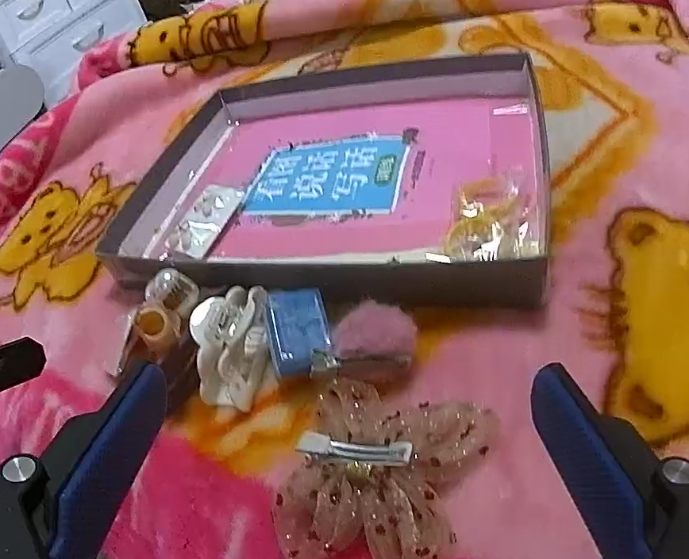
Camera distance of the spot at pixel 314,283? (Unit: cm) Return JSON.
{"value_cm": 26.6}
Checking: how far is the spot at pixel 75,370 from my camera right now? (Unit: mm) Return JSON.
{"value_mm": 301}
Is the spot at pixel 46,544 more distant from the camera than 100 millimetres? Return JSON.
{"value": false}
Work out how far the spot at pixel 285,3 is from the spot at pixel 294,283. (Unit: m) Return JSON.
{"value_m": 0.415}
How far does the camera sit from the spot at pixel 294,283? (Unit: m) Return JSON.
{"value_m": 0.270}
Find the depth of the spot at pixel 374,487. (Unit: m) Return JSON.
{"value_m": 0.178}
